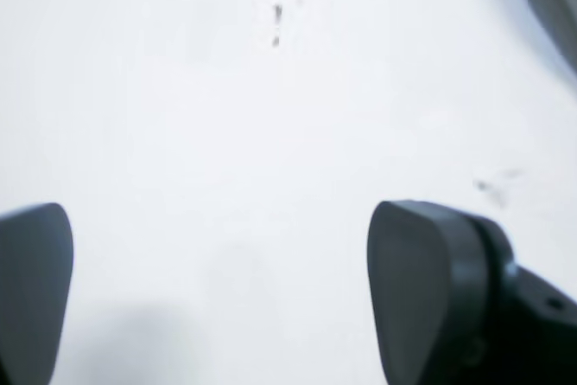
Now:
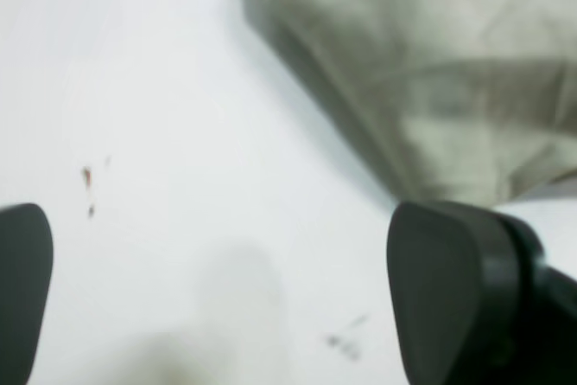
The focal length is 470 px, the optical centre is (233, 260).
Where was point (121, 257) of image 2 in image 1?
[293, 83]
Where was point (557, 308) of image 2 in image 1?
on the gripper
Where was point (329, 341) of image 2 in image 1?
[478, 185]
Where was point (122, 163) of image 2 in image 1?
[309, 6]
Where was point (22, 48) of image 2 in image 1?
out of view
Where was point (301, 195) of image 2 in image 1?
[479, 54]
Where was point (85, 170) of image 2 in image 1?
[276, 6]
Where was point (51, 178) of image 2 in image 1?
[241, 10]
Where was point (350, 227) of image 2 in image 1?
[522, 88]
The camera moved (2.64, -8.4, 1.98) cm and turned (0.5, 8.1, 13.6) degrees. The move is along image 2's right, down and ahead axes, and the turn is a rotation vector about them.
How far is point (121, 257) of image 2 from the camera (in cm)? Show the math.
Match in image 1: (293, 83)
Lens distortion: small
Corrected for the turn = (293, 83) rotated by (-0.5, -8.1, -13.6) degrees = (184, 87)
Disparity in y = 87 - 257 = -170 px
Pixels from centre = 87 - 260 = -173 px
Depth = (focal length * move down - pixels from centre * move ahead) / disparity = (470 * (-8.4) - (-173) * 1.98) / (-170) = (-3948 - (-342.54)) / (-170) = -3605.46 / (-170) = 21.2 cm
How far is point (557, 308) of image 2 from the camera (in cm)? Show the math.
Match in image 1: it moves with the camera, so can't triangulate
Depth ~ 6.5 cm
